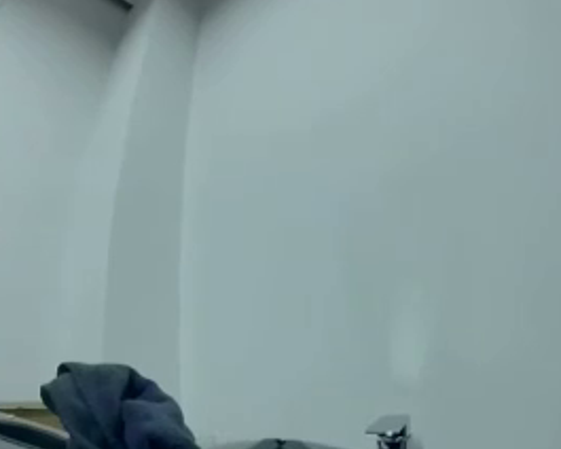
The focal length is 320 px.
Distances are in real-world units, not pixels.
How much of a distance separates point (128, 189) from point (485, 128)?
29.30 inches

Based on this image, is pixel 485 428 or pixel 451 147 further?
pixel 451 147

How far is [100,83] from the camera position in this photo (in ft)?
3.581

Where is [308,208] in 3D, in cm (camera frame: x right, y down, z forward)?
(5.2, -3.1, 61.0)

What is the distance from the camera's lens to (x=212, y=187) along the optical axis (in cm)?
79.9

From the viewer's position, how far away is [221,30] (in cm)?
106.8

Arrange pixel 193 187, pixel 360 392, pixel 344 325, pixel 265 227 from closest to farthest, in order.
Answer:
pixel 360 392, pixel 344 325, pixel 265 227, pixel 193 187

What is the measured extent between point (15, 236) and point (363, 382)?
0.926 metres

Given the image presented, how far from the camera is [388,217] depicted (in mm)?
509

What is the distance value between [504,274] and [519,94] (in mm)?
292

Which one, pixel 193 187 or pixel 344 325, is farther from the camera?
pixel 193 187

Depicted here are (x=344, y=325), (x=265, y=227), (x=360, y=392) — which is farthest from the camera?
(x=265, y=227)

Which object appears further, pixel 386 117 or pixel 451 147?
pixel 386 117

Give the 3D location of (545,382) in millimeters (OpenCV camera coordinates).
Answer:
(330, 180, 294)

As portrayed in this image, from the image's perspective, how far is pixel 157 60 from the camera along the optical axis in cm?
96.6

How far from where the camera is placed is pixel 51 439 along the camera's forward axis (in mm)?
135

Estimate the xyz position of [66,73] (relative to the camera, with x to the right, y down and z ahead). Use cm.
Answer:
(-74.8, -56.6, 100.0)

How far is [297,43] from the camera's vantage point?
0.794 metres

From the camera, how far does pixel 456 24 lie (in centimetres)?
54.6

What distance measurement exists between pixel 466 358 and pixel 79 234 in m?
0.913

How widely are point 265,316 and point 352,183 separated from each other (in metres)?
0.294

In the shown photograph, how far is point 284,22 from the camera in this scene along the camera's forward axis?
0.863 meters

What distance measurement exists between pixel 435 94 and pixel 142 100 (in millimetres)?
746
